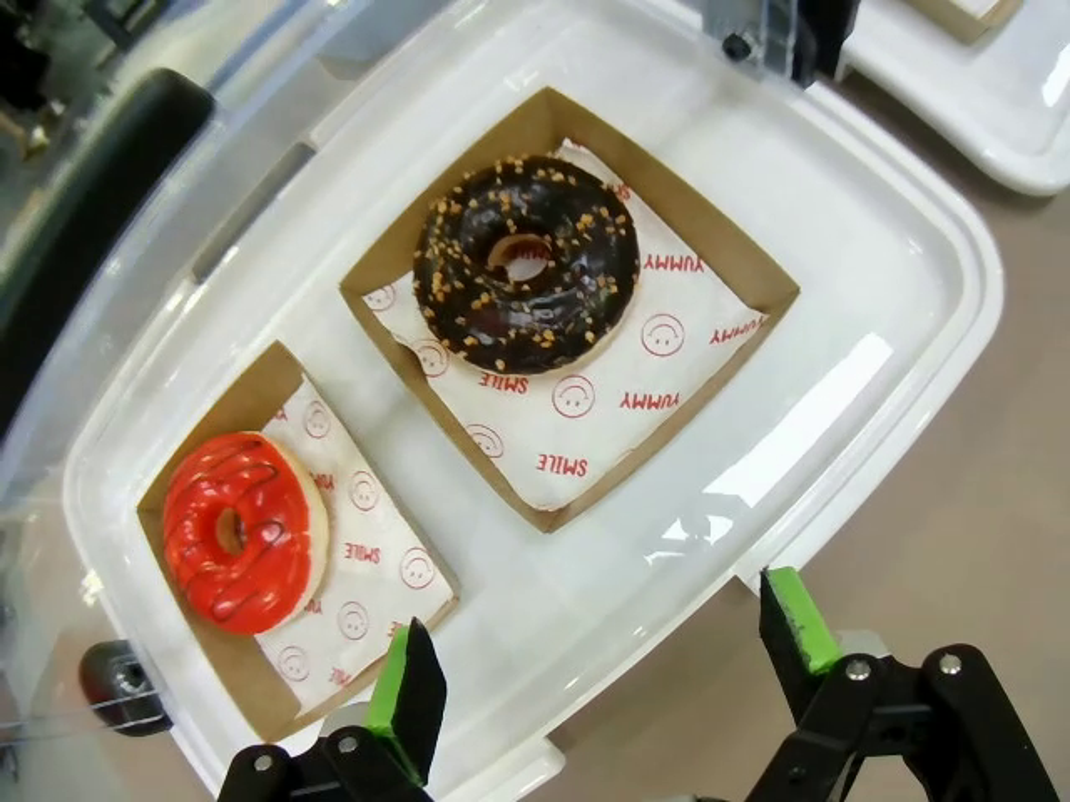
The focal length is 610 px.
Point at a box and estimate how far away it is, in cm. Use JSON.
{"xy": [547, 117], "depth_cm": 24.4}
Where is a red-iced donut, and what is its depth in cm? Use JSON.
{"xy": [246, 535], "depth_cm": 24.6}
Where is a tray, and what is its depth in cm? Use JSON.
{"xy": [893, 259], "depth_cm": 22.1}
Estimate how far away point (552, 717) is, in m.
0.22
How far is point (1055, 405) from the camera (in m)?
0.20
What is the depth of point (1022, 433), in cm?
20.7
